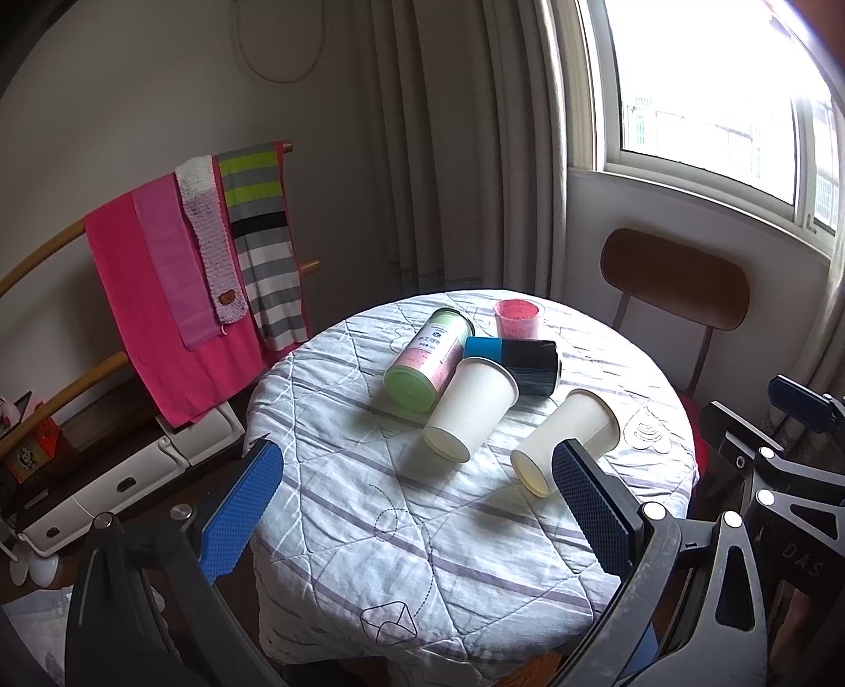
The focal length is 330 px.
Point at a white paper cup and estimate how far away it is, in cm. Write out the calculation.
Location: (479, 395)
Endpoints: (446, 458), (497, 364)
Size in the image = √((497 - 446)² + (458 - 364)²) = 107 px
True size ≈ 10.3 cm
Depth = focal length · true size / size in the image = 330 · 10.3 / 107 = 31.8 cm
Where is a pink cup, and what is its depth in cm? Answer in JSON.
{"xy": [517, 318], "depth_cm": 41.9}
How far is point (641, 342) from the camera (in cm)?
80.7
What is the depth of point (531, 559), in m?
0.207
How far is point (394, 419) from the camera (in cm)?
36.0
